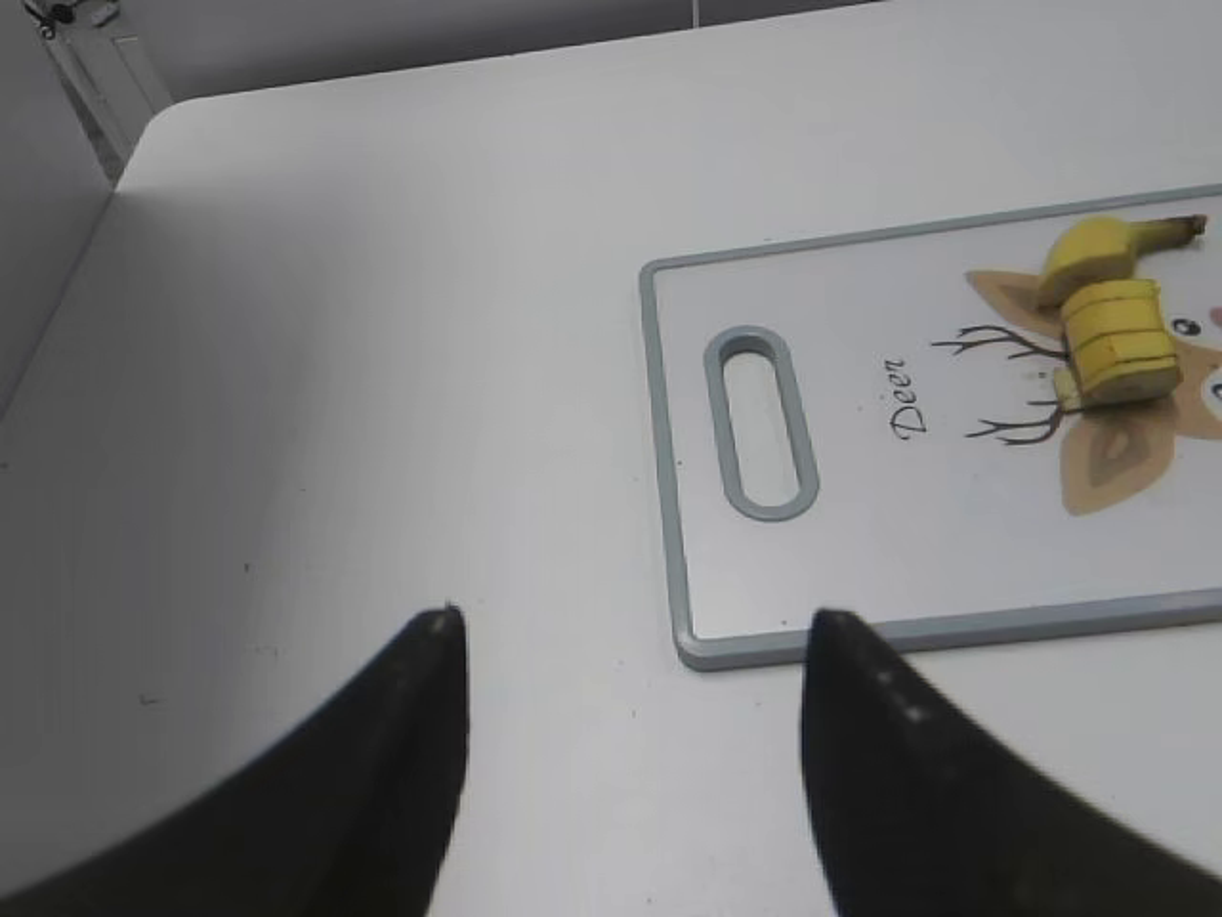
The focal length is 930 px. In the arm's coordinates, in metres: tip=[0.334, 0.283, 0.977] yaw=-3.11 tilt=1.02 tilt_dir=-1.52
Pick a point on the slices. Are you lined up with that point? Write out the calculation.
Slices: at (1116, 337)
Going straight down, the gripper lands: below the image
Offset right in the image ≈ 0.193 m
Offset up in the image ≈ 0.218 m
Image right, in the arm's axes = (cos(yaw), sin(yaw)) = (cos(-3.11), sin(-3.11)) = (-1.000, -0.032)
Image up, in the arm's axes = (-sin(yaw), cos(yaw)) = (0.032, -1.000)
Move = offset right × image right + offset up × image up = 0.193 × (-1.000, -0.032) + 0.218 × (0.032, -1.000) = (-0.186, -0.224) m
Target = tip + move = (0.334, 0.283) + (-0.186, -0.224) = (0.148, 0.059) m
Length of the move = √((-0.186)² + (-0.224)²) = 0.291 m
Lined up (within 0.02 m)? 0.291 ≥ 0.02, so no
